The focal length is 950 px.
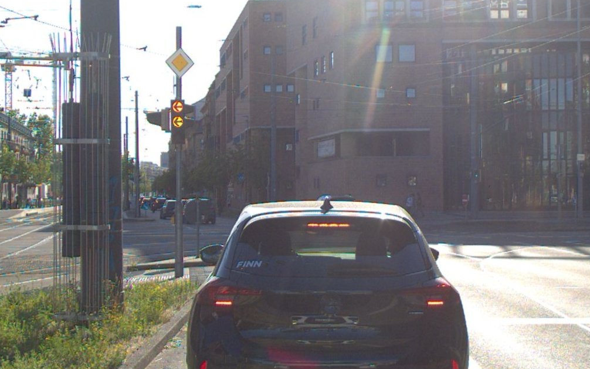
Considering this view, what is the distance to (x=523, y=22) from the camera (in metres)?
74.8

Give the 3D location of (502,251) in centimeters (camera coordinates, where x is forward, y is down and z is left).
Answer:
(2550, 175, -565)

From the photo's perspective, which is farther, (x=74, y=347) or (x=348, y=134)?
(x=348, y=134)

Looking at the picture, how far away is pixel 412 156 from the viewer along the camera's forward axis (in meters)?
74.3

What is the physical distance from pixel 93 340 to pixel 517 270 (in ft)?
42.2

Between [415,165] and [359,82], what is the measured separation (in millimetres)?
7625

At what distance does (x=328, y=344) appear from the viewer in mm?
5201

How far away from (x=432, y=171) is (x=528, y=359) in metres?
66.0

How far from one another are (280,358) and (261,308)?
288 mm

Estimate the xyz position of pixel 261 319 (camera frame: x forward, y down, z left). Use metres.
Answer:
(5.28, 0.71, 0.18)

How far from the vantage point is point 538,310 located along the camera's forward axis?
12671mm

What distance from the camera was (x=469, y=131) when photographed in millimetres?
73599

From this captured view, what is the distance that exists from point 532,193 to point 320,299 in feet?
225

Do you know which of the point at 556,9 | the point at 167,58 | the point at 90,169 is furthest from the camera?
the point at 556,9

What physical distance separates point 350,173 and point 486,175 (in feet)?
35.0

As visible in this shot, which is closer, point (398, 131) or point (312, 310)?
point (312, 310)

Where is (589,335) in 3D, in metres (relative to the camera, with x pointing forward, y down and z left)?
(10.37, 1.60, -3.27)

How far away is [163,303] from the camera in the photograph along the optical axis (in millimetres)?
11059

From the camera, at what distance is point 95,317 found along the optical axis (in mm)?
10321

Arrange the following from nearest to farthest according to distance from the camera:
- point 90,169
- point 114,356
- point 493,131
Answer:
point 114,356, point 90,169, point 493,131

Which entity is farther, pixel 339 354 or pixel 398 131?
pixel 398 131

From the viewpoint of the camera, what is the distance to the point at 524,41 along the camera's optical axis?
73.9m

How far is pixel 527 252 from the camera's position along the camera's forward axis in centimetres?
2539
